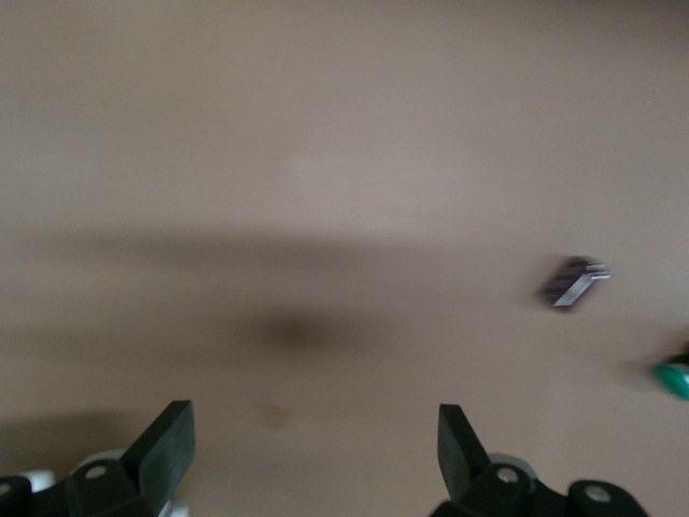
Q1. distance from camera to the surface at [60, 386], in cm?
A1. 41.2 centimeters

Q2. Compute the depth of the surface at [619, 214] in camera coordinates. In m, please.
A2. 0.397 meters

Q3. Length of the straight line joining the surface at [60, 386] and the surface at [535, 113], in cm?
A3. 53.2 centimeters

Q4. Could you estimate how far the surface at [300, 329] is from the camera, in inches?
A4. 16.1 inches

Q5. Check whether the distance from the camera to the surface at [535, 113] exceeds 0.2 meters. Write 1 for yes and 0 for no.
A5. 1

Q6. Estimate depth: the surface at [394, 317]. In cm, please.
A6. 40.8 centimeters

